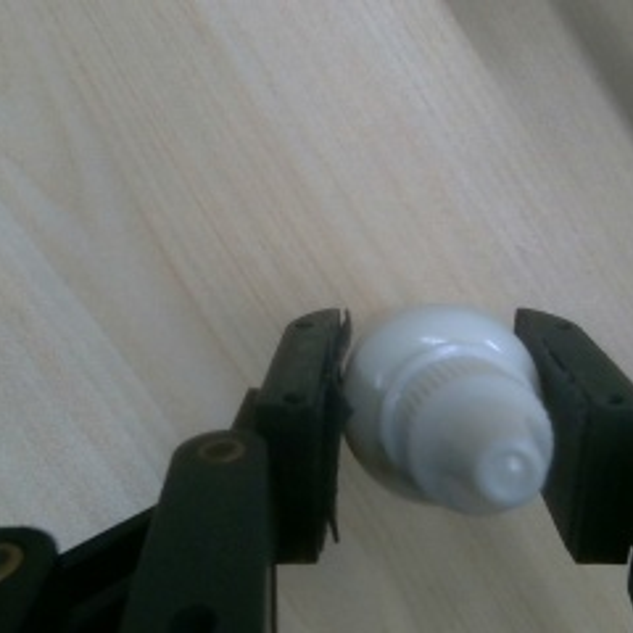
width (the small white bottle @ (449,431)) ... 0.03 m
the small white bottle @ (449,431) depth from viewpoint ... 0.07 m
